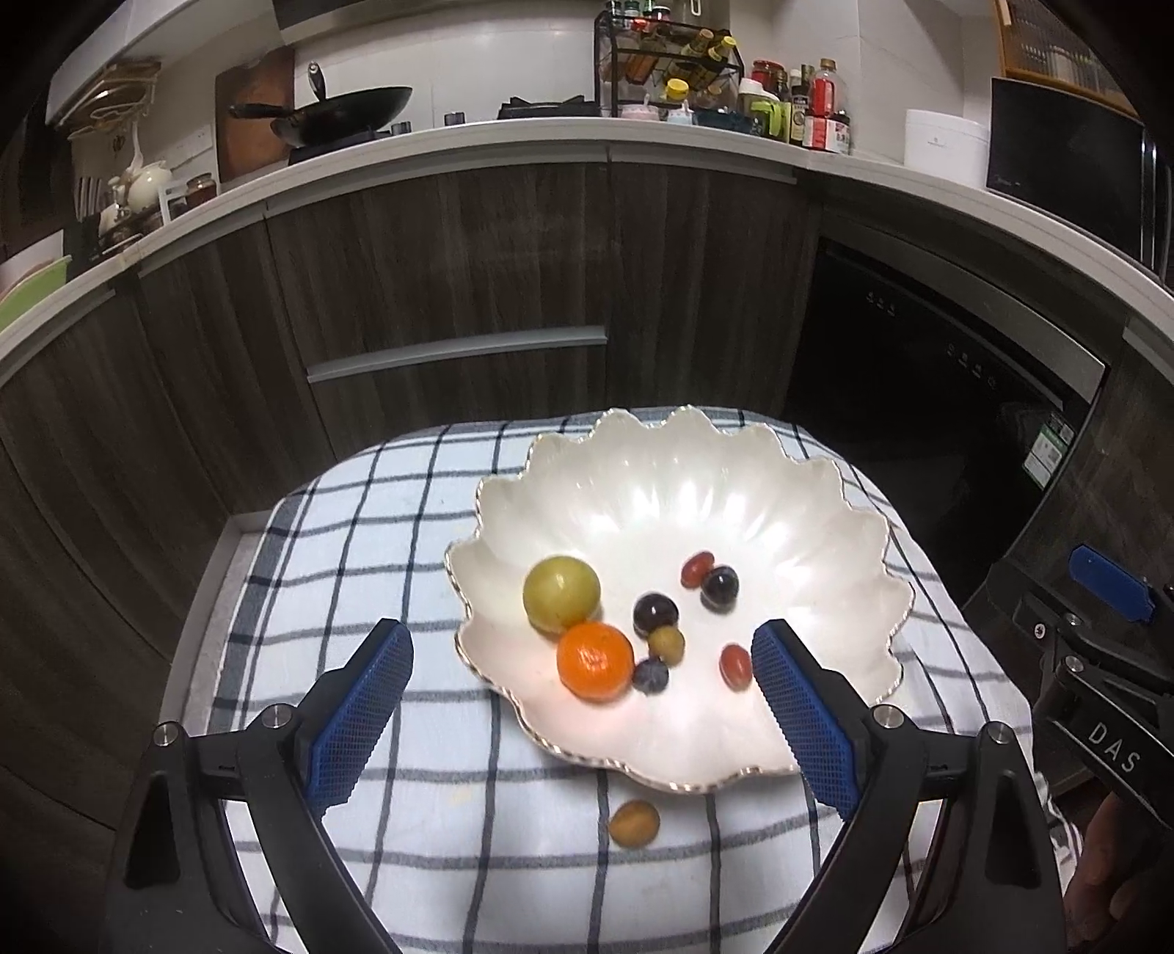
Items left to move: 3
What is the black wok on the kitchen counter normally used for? It is normally used for frying or stir-frying food.
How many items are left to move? 3 items
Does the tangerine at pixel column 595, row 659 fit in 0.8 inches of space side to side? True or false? False
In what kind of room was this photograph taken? A kitchen
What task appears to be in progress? Moving fruit with a gripper
